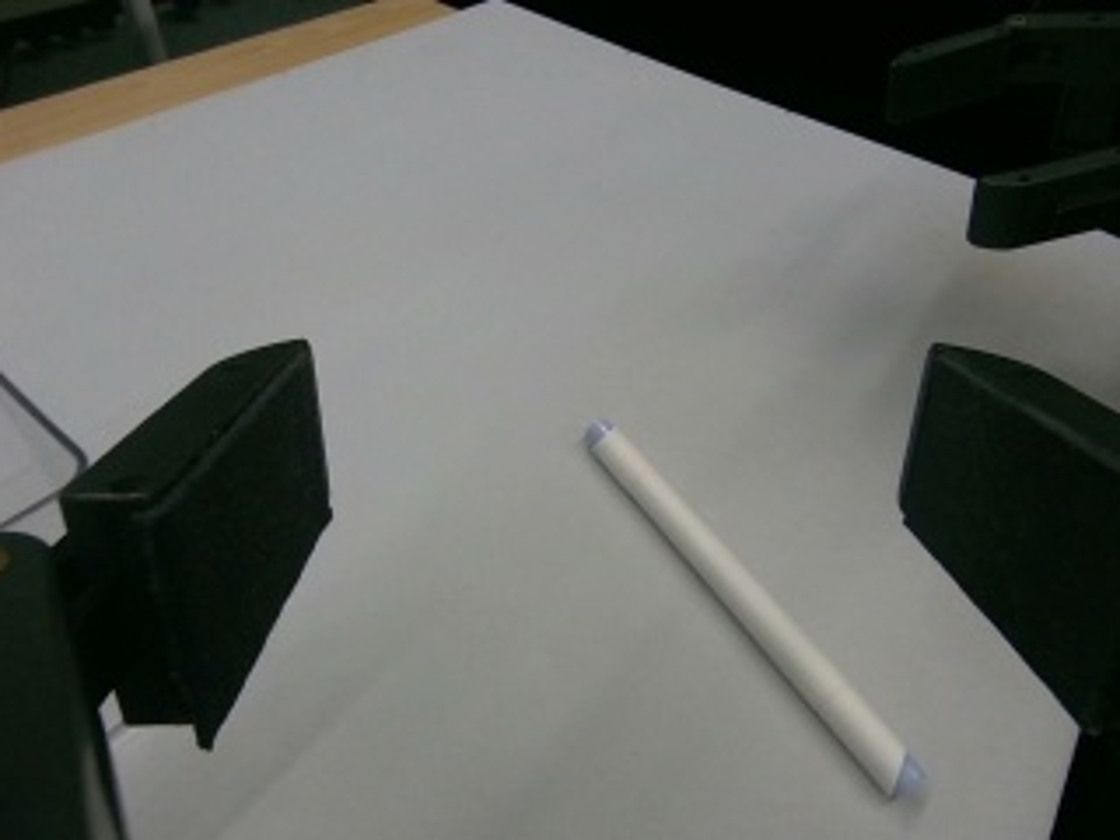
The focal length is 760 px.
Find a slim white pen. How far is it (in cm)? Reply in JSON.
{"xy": [883, 754], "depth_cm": 20.3}
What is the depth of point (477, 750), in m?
0.205
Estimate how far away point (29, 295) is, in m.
0.315
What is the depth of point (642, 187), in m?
0.412
